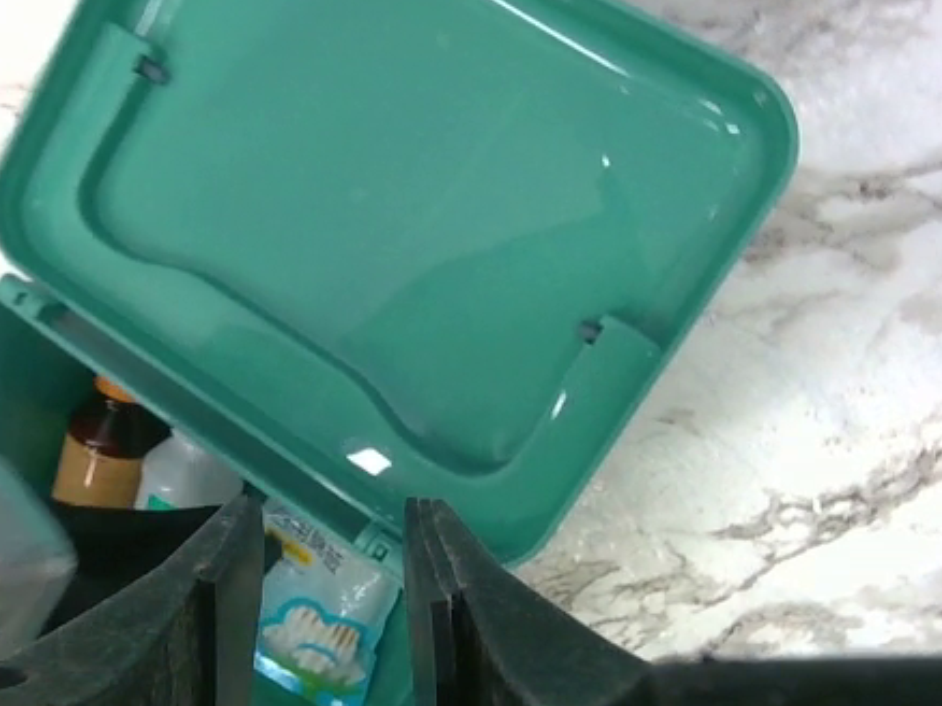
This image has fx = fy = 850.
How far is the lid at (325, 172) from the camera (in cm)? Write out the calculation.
Actual size ≈ 21.6 cm
Opposite edges: (71, 23), (659, 368)
Apparent size = √((659 − 71)² + (368 − 23)²) = 682 px
Distance = focal length × actual size / apparent size = 850 × 21.6 / 682 = 26.9 cm
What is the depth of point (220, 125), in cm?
28.3
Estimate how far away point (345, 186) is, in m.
0.273
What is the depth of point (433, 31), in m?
0.262
